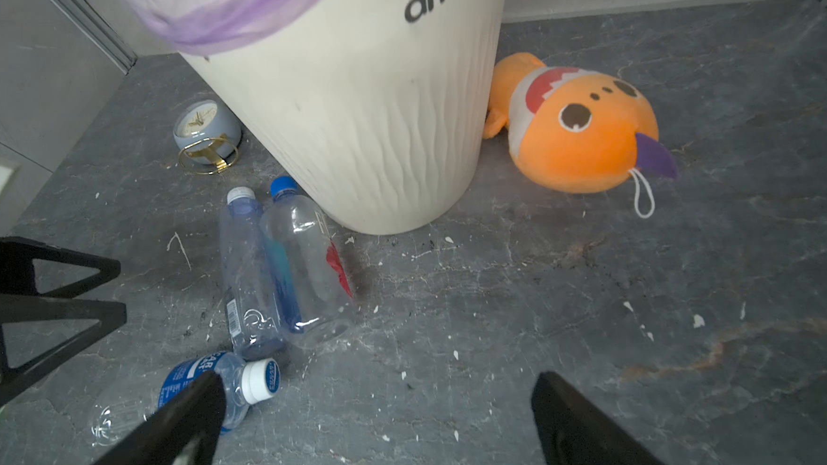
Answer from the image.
### Pushing the white cap seen at (x=260, y=379) in a straight line until it touches the orange plush toy: which way does the white cap seen at (x=260, y=379) travel in the camera's view, right or left?
Options: left | right
right

### Which side of the white cap seen at (x=260, y=379) would you tap to send it toward the middle of the picture, left or right?
Options: left | right
left

### In the picture, is moving to the orange plush toy from the centre a move away from or towards the right edge?
Options: away from | towards
towards

